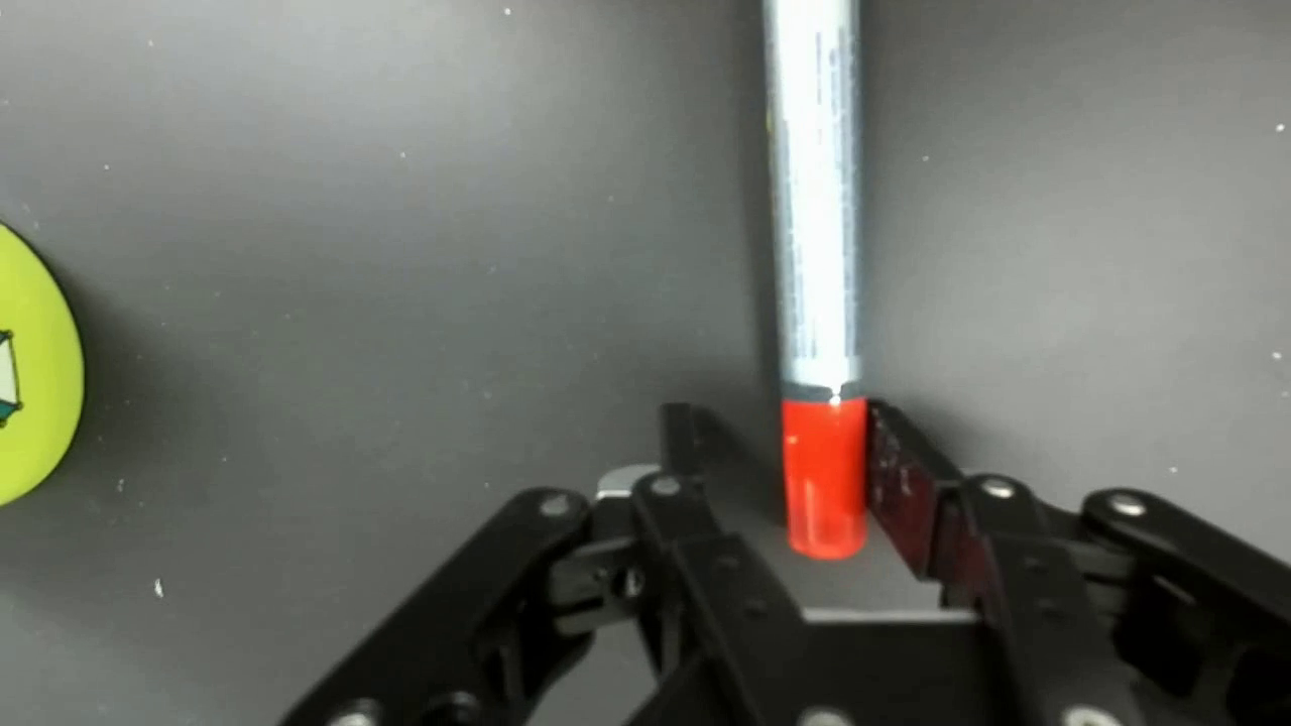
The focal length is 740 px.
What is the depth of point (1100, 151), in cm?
15.6
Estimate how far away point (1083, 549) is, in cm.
11.6
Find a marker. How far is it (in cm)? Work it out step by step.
Pixel: (819, 252)
Edge pixels: (777, 280), (857, 278)
Span in pixels = sqrt((857 - 777)**2 + (280 - 278)**2) = 80 px
Real span ~ 1.6 cm
Distance from the camera = focal length * real span / span in pixels = 740 * 1.6 / 80 = 14.8 cm
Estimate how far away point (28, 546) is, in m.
0.20
